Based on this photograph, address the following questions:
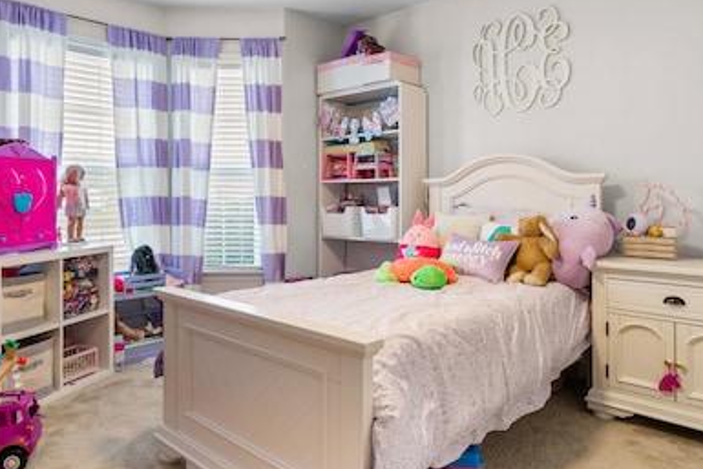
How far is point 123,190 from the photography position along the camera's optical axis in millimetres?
3599

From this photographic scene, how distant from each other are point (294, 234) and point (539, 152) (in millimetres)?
1907

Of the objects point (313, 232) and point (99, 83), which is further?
point (313, 232)

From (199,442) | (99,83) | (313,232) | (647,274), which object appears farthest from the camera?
(313,232)

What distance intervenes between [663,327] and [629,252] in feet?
1.47

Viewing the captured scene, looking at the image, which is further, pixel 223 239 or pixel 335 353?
pixel 223 239

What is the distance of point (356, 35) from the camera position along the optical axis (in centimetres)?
390

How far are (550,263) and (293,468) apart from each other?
1.72 metres

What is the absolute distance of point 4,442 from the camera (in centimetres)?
207

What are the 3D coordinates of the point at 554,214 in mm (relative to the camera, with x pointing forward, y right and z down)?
(3096, 1171, -131)

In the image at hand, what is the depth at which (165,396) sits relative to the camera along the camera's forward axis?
87.2 inches

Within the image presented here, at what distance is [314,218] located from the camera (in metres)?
4.28

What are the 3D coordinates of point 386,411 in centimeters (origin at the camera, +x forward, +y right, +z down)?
(153, 9, 50)

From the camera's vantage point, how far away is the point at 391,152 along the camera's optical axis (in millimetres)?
3990

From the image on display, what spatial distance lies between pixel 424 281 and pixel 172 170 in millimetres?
2289

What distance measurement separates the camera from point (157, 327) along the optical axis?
372cm

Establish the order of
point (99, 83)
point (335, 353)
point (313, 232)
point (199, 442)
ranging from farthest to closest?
point (313, 232) > point (99, 83) > point (199, 442) > point (335, 353)

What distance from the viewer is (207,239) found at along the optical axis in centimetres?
403

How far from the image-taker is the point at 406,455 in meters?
1.57

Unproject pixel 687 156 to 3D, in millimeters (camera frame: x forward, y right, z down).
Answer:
(2872, 1790, -435)

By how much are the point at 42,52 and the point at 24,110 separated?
417mm

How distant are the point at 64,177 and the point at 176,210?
36.4 inches

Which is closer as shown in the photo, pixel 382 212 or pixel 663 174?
pixel 663 174
